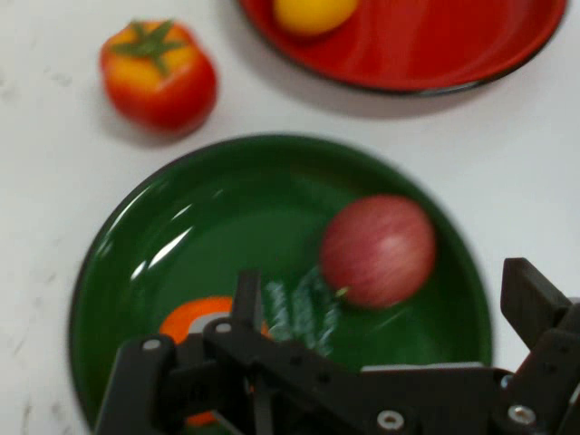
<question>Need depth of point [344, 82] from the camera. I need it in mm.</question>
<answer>336</answer>
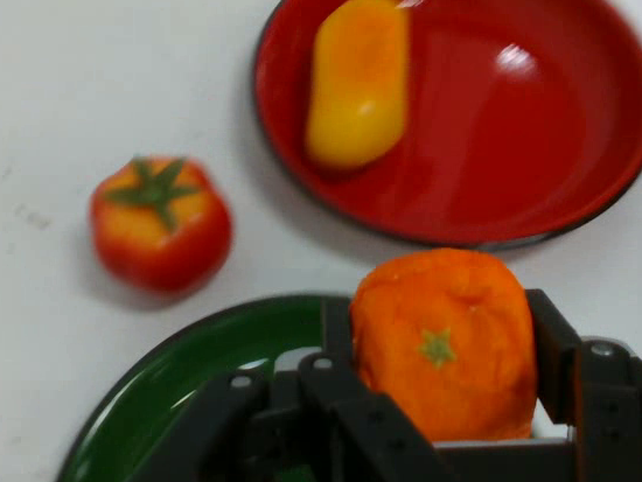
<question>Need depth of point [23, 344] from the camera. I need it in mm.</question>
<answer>359</answer>
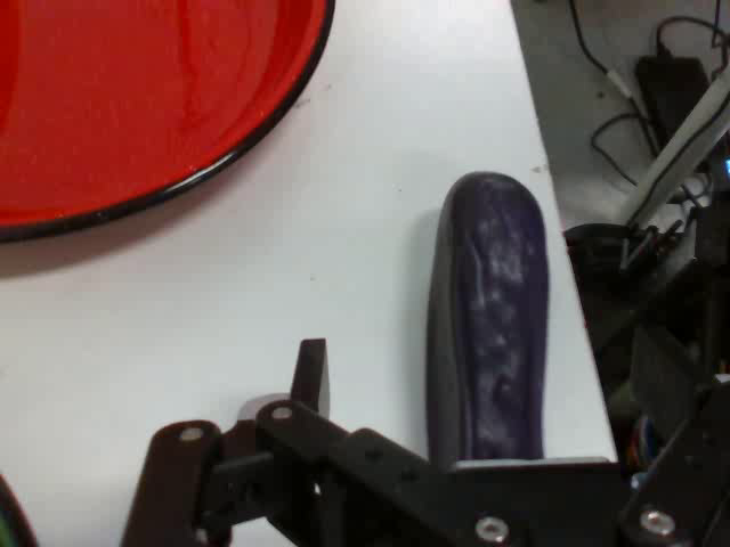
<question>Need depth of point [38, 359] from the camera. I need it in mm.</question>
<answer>234</answer>
